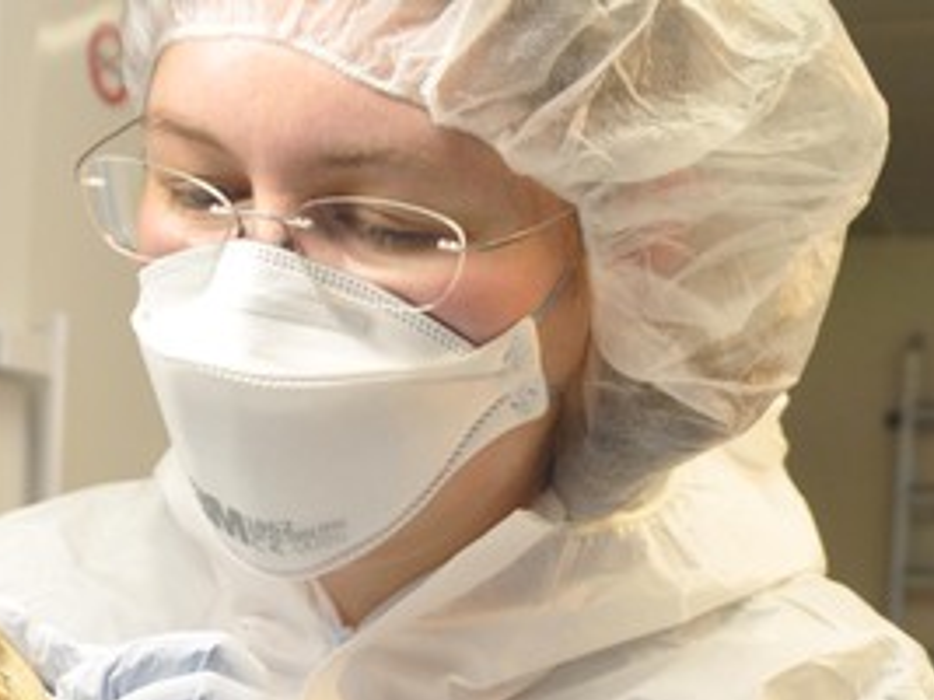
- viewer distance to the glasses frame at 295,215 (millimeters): 748
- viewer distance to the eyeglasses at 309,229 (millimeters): 750
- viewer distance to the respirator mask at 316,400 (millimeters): 740
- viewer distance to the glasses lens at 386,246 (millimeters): 752
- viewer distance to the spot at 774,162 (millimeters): 777
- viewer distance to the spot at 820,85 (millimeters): 786
